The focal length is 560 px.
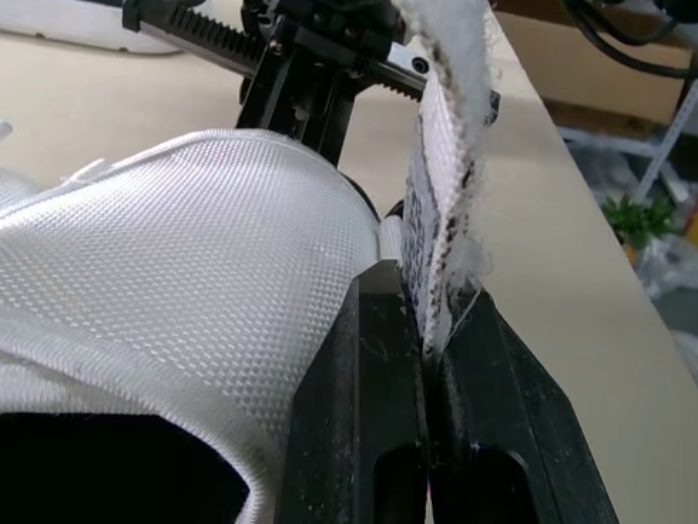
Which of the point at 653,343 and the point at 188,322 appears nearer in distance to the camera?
the point at 188,322

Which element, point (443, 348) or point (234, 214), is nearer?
point (443, 348)

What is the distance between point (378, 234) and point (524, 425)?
68 mm

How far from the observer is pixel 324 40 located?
0.155 m

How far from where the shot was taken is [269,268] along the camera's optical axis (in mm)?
93

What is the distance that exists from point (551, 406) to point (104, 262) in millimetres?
66

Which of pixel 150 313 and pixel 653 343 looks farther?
pixel 653 343

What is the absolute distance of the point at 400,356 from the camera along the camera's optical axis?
66 millimetres

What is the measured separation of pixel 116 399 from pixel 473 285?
0.163 feet

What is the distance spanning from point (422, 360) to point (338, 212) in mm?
55

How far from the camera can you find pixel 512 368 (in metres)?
0.066

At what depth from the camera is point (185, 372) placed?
73 millimetres

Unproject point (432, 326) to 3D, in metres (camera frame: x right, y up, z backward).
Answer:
(0.010, -0.008, -0.069)

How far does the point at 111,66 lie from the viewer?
0.968 feet

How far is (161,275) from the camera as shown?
0.086m

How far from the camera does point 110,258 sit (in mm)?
87

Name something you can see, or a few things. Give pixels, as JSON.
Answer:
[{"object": "frayed white webbing strap", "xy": [448, 107]}]

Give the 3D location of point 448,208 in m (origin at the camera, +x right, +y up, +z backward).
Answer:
(0.011, 0.006, -0.061)
